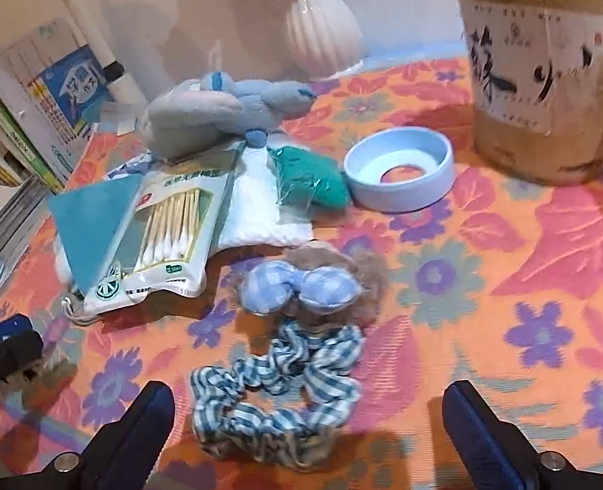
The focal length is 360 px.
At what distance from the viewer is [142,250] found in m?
0.199

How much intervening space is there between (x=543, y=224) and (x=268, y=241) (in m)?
0.149

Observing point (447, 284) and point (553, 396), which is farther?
point (447, 284)

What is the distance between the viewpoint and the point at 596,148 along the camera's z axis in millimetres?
153

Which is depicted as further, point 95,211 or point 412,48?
point 412,48

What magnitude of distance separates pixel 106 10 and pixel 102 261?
54.9 cm

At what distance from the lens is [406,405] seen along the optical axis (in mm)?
123

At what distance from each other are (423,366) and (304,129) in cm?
24.9

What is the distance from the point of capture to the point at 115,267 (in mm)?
201

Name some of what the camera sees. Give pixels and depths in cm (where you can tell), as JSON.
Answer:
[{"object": "pen holder", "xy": [537, 91], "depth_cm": 14.5}, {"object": "blue checked scrunchie", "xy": [278, 397], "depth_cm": 14.3}, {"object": "checked bow", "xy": [301, 289], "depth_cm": 12.9}, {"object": "blue ring dish", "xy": [398, 167]}, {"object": "vase", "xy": [319, 25], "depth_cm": 36.2}]

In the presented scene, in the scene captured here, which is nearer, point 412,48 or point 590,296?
point 590,296

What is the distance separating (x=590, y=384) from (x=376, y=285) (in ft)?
0.350

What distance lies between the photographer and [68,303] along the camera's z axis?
25.4 cm

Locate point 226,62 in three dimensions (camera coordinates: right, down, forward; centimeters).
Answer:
(-12.2, -30.1, 53.6)

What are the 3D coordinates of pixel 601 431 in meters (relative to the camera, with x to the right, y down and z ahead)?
(0.107, 0.062, 0.083)

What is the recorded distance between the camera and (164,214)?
0.216 metres

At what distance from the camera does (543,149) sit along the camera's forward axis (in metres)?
0.164

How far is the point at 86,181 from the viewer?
0.471 meters
